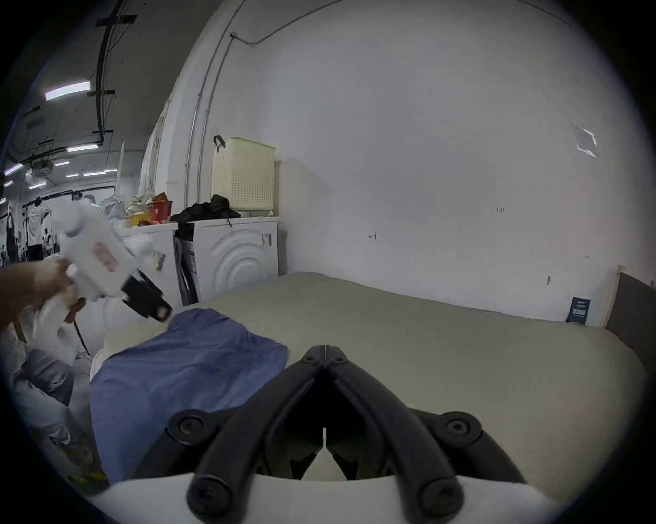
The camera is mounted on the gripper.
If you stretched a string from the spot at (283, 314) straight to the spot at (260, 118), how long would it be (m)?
1.610 m

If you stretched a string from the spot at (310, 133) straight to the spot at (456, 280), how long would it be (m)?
1.213 m

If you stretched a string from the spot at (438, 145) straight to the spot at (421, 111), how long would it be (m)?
0.215 m

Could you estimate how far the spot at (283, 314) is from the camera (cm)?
67.0 cm

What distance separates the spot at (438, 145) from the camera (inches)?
28.3 in

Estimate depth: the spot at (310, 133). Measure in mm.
1082 mm

